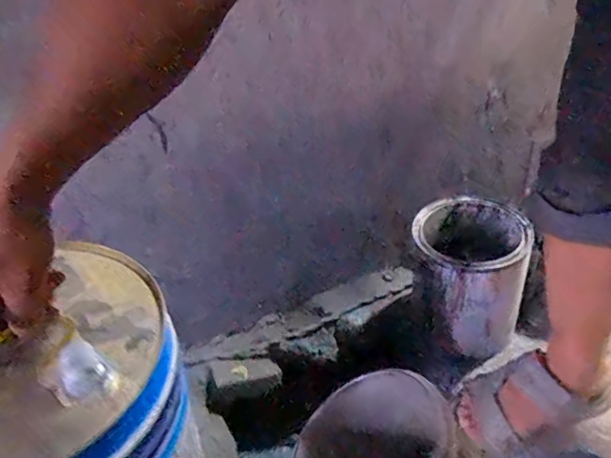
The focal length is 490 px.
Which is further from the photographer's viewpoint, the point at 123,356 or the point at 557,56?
the point at 557,56

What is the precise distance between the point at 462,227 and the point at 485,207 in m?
0.049

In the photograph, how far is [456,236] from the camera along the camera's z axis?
79.5 cm

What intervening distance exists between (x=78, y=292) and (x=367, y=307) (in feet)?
1.742

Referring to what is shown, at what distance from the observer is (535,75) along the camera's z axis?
2.452ft

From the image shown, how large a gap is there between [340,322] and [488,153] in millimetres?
385

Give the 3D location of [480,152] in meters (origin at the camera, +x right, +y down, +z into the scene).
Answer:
(0.282, -0.123, 0.791)

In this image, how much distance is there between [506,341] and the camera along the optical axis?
0.780 meters

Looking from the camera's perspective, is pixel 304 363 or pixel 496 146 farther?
pixel 304 363

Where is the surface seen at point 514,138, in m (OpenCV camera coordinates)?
(0.333, -0.145, 0.780)

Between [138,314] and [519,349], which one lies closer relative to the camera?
[138,314]

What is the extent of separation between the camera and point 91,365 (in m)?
0.393

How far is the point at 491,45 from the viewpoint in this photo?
0.725m

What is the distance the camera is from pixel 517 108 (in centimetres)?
76.8

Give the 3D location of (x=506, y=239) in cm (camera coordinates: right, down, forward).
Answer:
(31.9, 1.7, 77.4)

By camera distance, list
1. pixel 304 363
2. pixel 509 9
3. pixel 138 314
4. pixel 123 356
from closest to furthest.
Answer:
pixel 123 356 → pixel 138 314 → pixel 509 9 → pixel 304 363

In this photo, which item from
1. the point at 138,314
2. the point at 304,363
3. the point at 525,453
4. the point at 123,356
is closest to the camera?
the point at 123,356

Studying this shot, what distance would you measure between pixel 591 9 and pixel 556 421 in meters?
0.572

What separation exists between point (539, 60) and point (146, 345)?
0.682 metres

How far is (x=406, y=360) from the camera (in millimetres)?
867

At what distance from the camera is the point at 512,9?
0.704 metres

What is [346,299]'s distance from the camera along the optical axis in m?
0.890

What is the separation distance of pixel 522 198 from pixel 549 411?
12.93 inches
